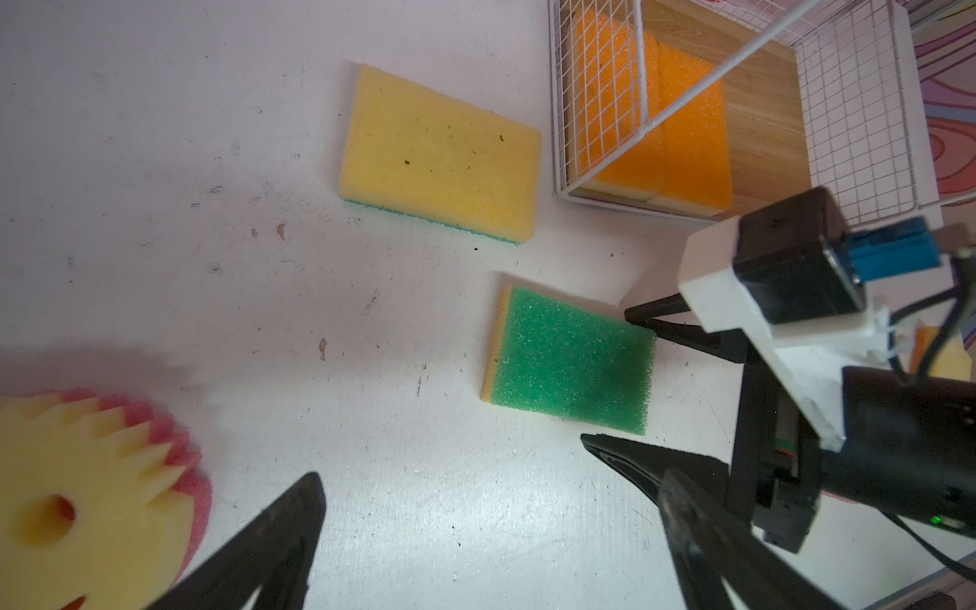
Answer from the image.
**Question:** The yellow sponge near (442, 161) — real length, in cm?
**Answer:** 11.3 cm

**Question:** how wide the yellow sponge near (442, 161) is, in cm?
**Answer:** 7.2 cm

